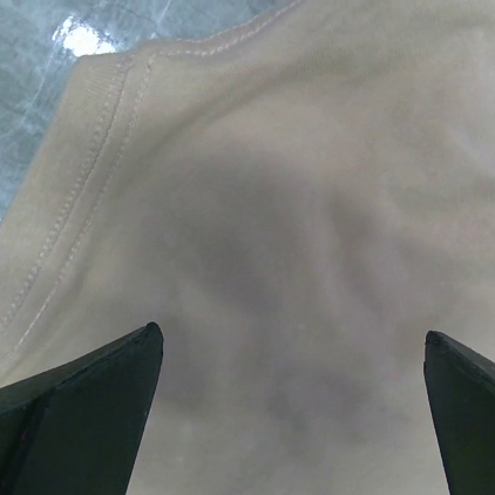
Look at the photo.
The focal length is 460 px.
Question: Robot, is the tan cloth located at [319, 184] under 1 inch from your finger tips?
Answer: no

